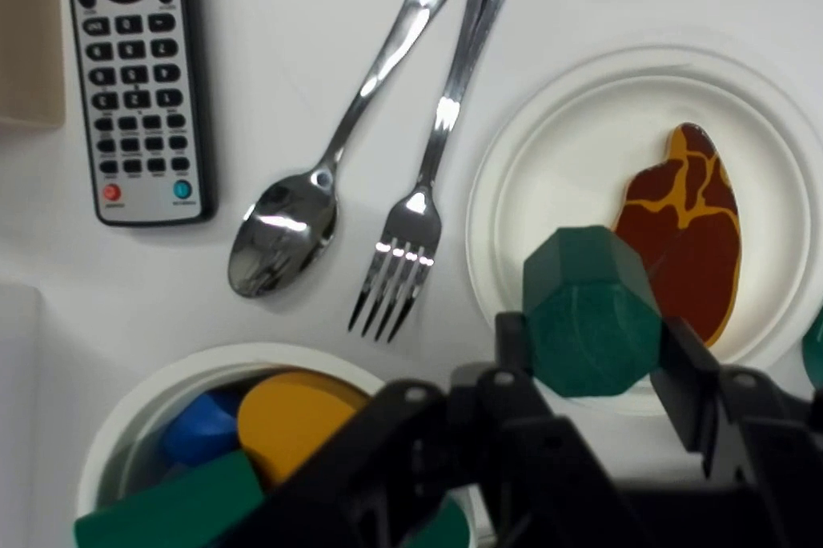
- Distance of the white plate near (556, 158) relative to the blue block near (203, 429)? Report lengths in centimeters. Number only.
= 18.0
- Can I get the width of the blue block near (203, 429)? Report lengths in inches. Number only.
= 1.1
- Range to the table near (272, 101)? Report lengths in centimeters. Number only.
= 25.7
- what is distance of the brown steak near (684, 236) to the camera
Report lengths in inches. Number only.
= 9.4
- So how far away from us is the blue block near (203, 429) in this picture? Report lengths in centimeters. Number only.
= 23.2
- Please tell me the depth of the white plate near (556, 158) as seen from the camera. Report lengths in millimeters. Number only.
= 248
